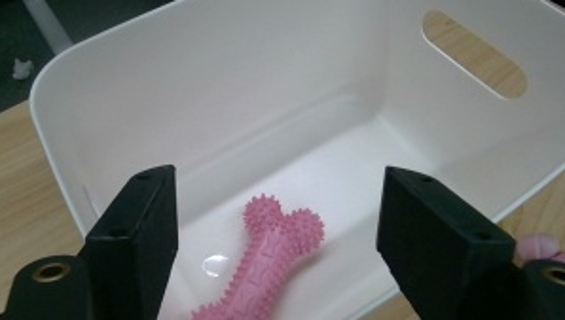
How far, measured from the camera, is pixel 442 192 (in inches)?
3.56

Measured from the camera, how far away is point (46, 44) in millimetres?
1300

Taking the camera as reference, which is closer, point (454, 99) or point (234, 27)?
point (234, 27)

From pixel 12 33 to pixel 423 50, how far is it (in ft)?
4.858

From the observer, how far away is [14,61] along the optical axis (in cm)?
120.9

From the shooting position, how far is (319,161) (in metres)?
0.343

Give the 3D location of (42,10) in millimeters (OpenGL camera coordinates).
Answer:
(-818, 513, -1338)

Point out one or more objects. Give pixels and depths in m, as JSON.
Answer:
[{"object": "pink bone toy", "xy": [256, 281], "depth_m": 0.258}, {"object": "bin", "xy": [122, 71], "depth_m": 0.225}]

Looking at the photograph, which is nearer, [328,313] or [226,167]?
[328,313]

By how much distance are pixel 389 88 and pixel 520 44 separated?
0.112 m

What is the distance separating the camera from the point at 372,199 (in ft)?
1.079

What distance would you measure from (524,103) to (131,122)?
24.4cm

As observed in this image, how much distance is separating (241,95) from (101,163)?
0.376 ft

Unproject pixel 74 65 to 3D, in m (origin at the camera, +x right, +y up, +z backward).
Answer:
(-0.106, 0.048, -0.201)

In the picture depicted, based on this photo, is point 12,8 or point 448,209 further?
point 12,8

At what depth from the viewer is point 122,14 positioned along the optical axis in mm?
1408

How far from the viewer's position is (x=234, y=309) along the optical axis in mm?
247

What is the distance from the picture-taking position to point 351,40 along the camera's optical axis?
1.103 ft
